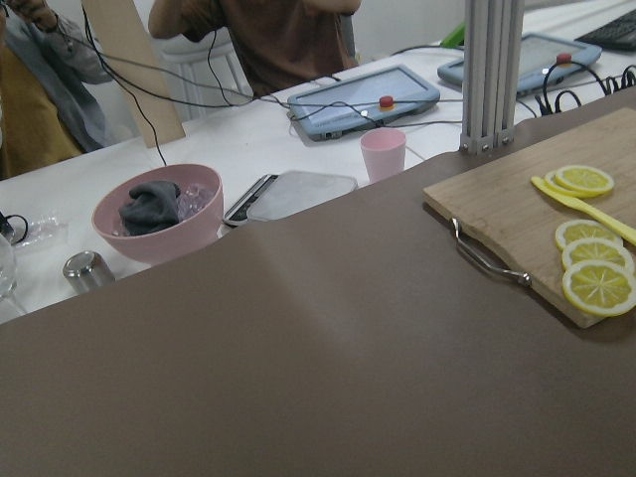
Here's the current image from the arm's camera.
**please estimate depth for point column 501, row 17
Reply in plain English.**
That's 51.6 cm.

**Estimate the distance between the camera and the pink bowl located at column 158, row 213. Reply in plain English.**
Estimated at 64.8 cm.

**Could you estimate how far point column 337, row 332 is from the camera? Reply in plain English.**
Point column 337, row 332 sits about 43.1 cm away.

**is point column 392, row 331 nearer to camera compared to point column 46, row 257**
Yes.

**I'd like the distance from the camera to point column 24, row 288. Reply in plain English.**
It's about 72.2 cm away.

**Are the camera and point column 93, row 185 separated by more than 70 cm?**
Yes.

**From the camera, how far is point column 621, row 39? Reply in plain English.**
About 104.3 cm from the camera.

